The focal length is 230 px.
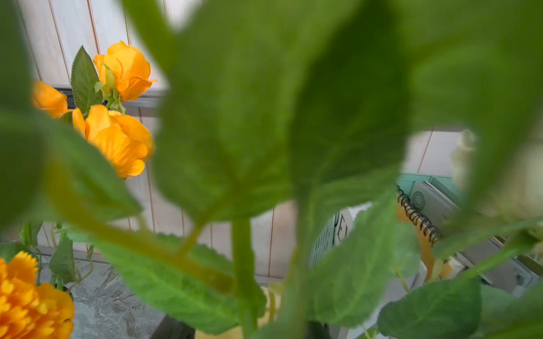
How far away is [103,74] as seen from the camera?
0.237 meters

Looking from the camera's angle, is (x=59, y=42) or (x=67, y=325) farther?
(x=59, y=42)

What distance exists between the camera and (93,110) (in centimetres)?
18.4

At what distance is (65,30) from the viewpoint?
0.402 m

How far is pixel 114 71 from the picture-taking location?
0.245m

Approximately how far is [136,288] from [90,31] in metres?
0.537

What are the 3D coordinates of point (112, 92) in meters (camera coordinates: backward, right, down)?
(-0.244, -0.185, -0.084)

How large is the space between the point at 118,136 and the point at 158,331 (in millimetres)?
185

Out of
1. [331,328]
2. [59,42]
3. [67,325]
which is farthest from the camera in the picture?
[59,42]

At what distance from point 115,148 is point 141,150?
24mm

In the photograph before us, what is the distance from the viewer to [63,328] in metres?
0.098

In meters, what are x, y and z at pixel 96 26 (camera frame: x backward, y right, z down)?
(-0.398, -0.335, -0.256)

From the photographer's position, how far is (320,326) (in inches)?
2.94

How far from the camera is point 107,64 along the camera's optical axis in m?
0.239

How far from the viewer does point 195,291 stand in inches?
2.63

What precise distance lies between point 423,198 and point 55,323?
431 mm

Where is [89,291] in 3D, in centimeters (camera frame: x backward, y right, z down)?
(-44.3, -39.9, 25.0)

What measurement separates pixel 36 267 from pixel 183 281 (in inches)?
3.93

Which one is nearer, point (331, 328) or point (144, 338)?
point (331, 328)

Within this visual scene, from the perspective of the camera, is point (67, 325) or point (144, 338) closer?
point (67, 325)

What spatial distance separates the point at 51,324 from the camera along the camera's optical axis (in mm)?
94

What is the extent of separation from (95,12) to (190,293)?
54.3 cm

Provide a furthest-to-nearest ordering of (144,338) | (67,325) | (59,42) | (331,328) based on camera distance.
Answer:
(59,42)
(144,338)
(331,328)
(67,325)
